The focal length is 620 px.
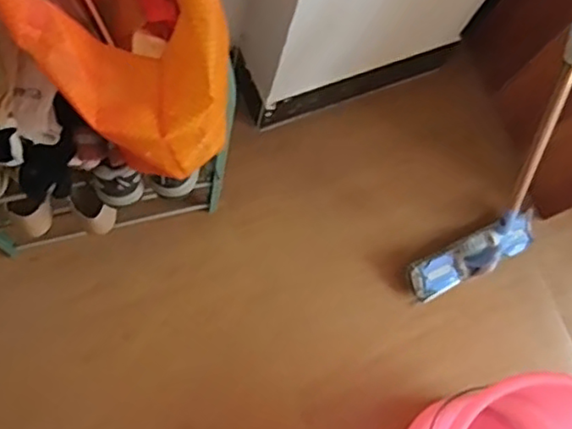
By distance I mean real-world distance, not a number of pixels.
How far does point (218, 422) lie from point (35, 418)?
357 millimetres

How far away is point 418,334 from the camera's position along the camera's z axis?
4.159 feet

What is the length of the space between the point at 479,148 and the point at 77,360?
0.934m

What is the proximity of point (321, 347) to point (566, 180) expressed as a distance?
58.1cm

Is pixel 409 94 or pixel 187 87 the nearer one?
pixel 187 87

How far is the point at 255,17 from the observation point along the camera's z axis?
3.837 feet

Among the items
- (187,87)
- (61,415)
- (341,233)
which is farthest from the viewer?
(341,233)

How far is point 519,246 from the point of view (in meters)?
1.304

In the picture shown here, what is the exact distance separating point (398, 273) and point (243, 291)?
1.046 feet

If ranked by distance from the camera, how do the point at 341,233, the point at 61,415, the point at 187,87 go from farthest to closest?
the point at 341,233, the point at 61,415, the point at 187,87

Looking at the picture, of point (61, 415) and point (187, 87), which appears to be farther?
point (61, 415)

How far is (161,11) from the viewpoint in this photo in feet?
2.521

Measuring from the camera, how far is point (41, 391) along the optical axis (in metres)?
1.161

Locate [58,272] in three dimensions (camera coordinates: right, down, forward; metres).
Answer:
(-0.449, 0.115, 1.192)

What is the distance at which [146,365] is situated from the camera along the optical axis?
1174 mm

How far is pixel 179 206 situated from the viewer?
1244 millimetres

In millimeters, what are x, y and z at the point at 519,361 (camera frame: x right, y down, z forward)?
(471, 301, 1283)

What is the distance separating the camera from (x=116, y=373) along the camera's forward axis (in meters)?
1.164

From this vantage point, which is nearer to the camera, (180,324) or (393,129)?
(180,324)

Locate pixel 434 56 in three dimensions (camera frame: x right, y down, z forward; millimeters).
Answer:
(316, -339, 1396)

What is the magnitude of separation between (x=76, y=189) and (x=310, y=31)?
466 millimetres

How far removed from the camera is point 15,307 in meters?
1.194

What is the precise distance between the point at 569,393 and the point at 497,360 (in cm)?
16.0
